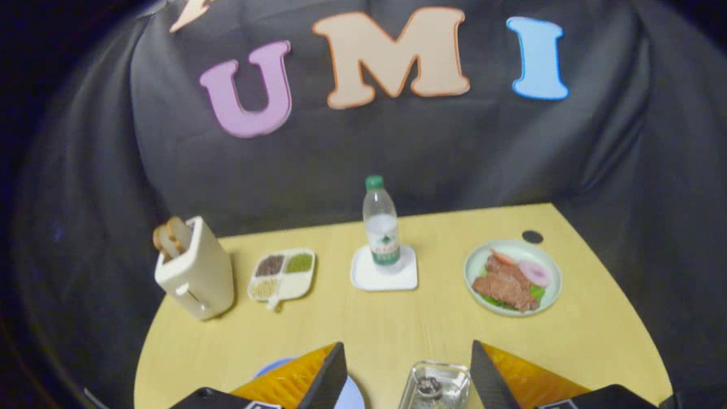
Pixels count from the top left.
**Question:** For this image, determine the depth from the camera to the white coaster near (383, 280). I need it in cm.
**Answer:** 51.4 centimeters

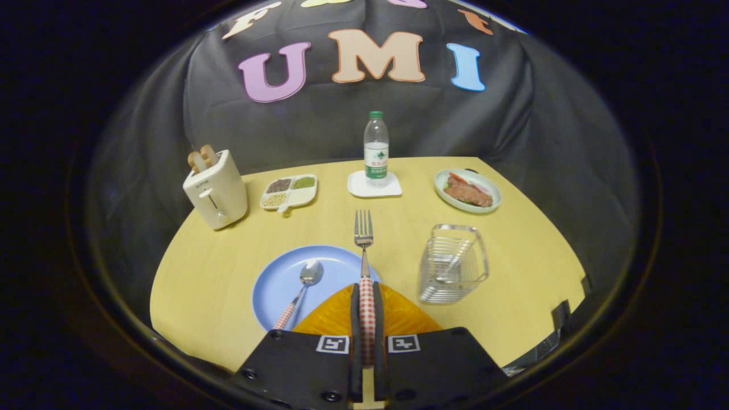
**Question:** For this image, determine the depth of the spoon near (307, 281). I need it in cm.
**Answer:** 27.1 centimeters

